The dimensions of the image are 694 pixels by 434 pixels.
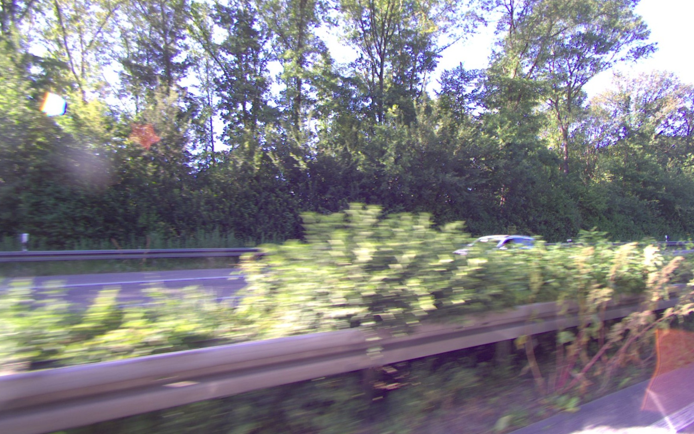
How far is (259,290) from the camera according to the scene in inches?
396

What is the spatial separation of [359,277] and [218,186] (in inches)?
795

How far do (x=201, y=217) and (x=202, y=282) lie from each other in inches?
295

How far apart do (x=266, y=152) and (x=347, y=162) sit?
4481 millimetres

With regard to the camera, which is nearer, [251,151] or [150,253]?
[150,253]

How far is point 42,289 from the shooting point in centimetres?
963

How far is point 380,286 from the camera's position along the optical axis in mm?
2814

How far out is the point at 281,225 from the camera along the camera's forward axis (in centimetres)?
1946

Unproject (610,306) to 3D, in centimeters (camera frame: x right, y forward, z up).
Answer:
(304, 451, -100)

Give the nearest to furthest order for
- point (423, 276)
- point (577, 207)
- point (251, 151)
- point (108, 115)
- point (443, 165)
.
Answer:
point (423, 276) < point (108, 115) < point (251, 151) < point (443, 165) < point (577, 207)

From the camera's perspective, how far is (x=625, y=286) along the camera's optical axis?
4599mm

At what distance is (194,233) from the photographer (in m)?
17.3

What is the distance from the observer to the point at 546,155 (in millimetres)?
32264

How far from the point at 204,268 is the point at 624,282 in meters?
12.7

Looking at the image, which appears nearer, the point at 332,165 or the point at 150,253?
the point at 150,253

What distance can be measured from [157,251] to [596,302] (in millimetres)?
14471

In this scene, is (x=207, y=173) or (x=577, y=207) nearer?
(x=207, y=173)

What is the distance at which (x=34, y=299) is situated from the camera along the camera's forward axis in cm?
857

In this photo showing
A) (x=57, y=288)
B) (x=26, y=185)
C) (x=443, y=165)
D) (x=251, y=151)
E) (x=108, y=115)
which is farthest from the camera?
(x=443, y=165)

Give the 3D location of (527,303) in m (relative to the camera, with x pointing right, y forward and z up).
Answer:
(1.74, 3.75, -0.80)

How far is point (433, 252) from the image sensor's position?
122 inches

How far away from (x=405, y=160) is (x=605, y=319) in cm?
1714

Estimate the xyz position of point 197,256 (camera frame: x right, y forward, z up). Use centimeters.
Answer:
(-605, 1594, -153)
